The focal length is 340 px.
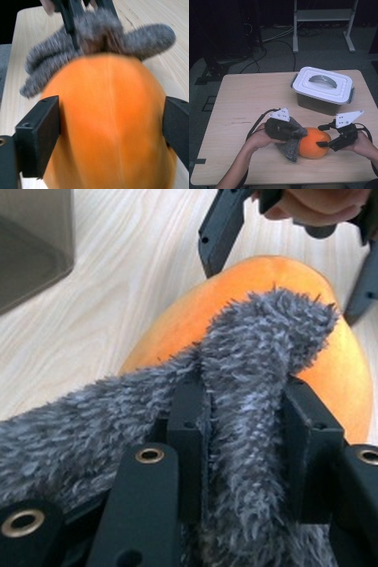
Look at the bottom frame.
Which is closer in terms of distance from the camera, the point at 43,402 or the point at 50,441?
the point at 50,441

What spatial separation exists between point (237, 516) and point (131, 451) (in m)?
0.028

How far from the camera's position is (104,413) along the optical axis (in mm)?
95

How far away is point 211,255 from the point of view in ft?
0.512

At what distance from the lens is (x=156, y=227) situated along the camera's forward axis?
1.155ft

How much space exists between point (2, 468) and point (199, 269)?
269mm

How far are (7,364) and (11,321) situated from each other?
1.56 inches

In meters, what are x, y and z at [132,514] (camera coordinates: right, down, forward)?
(-0.009, 0.022, 0.056)

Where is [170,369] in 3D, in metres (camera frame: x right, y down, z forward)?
(-0.005, -0.003, 0.105)

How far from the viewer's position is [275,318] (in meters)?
0.101

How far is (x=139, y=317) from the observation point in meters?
0.274

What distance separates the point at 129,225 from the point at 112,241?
0.109 feet

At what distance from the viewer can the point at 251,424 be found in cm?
8.7

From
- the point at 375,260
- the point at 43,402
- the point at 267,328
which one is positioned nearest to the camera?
the point at 267,328

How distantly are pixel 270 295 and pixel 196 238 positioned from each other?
0.875ft

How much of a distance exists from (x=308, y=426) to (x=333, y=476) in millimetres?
12

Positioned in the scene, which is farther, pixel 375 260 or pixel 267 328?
pixel 375 260

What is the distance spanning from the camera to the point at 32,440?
9.1cm

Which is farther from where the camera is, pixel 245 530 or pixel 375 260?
pixel 375 260

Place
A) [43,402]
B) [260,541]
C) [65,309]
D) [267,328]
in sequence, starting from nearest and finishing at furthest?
1. [260,541]
2. [267,328]
3. [43,402]
4. [65,309]

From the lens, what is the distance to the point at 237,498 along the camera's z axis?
79 millimetres

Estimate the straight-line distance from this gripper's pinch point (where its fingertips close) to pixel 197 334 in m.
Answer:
0.033

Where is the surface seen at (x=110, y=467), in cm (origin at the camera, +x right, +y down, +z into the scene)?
(-2.1, 2.4, 9.4)

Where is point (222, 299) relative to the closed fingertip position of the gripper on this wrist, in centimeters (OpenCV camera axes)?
(-0.3, -3.9, 2.7)

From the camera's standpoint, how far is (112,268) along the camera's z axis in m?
0.305

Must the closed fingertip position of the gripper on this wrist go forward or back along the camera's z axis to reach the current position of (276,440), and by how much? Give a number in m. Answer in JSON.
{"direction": "back", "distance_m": 0.025}

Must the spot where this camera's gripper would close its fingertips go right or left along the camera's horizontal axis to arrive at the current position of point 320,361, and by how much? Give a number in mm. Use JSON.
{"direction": "right", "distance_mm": 30}
